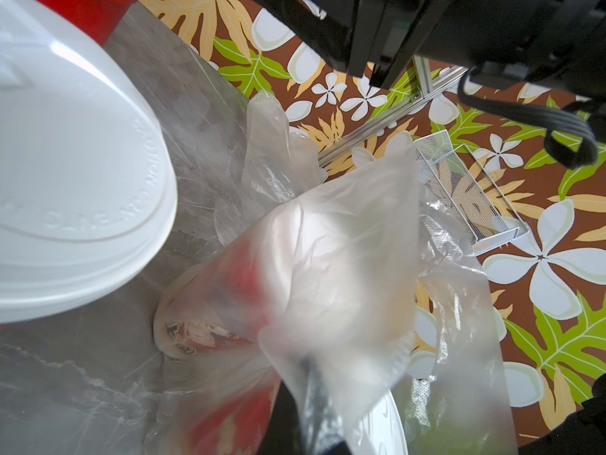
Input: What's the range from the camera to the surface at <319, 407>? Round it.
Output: 3 in
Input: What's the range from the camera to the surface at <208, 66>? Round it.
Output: 20 in
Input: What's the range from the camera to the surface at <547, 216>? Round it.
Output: 22 in
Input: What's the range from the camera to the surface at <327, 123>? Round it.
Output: 31 in
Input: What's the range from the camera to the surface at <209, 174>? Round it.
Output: 15 in
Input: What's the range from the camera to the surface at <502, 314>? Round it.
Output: 23 in
